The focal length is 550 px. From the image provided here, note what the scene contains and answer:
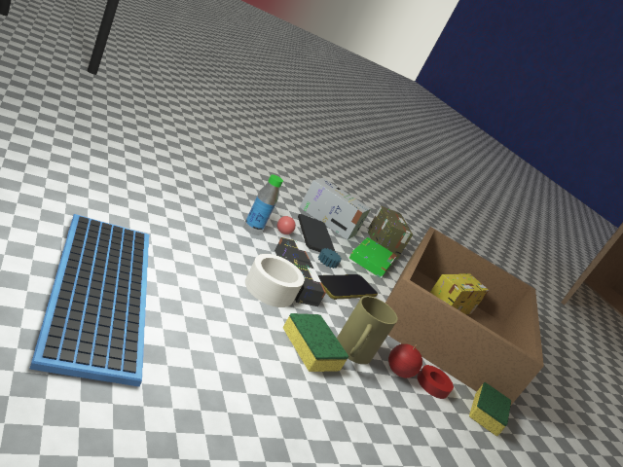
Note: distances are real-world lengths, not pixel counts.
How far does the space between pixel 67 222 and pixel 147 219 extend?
15.9 cm

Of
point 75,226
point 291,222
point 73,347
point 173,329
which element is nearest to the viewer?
point 73,347

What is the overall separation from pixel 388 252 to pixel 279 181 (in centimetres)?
39.5

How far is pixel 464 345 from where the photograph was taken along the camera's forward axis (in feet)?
3.456

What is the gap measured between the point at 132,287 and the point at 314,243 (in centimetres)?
53.4

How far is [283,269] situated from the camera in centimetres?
106.6

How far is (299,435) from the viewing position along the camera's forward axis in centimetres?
76.0

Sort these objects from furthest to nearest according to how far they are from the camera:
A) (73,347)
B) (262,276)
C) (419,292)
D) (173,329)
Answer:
(419,292)
(262,276)
(173,329)
(73,347)

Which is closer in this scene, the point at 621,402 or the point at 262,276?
the point at 262,276

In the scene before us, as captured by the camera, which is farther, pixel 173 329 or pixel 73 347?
pixel 173 329

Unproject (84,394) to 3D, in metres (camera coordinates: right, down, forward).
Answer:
(-0.271, 0.192, 0.658)

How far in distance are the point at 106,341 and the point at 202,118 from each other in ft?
3.679

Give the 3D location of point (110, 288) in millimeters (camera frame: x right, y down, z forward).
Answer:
(-296, 81, 815)

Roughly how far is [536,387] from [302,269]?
1.909 ft

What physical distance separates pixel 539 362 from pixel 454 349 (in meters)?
0.154

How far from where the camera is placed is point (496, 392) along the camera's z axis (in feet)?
3.397

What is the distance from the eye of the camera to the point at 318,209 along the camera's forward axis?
4.706 ft

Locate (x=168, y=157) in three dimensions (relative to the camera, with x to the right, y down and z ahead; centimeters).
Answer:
(-35.0, -18.7, 135.5)

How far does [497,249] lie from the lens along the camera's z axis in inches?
77.37

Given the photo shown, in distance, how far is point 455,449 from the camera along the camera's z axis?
0.887m

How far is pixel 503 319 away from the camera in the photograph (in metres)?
1.409

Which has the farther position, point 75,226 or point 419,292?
point 419,292

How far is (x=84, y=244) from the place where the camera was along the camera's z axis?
88.1 centimetres
